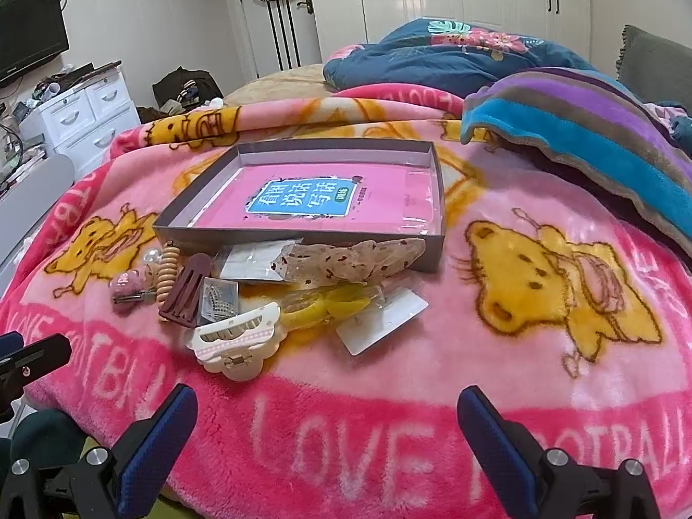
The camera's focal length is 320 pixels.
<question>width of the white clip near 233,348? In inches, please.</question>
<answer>I'd estimate 1.8 inches.</answer>
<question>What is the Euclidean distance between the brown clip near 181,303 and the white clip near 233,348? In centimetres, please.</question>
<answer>About 7.5 centimetres apart.</answer>
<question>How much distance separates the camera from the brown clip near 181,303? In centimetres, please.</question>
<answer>About 24.8 centimetres.</answer>
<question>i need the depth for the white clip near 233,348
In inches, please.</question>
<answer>Around 8.3 inches.</answer>
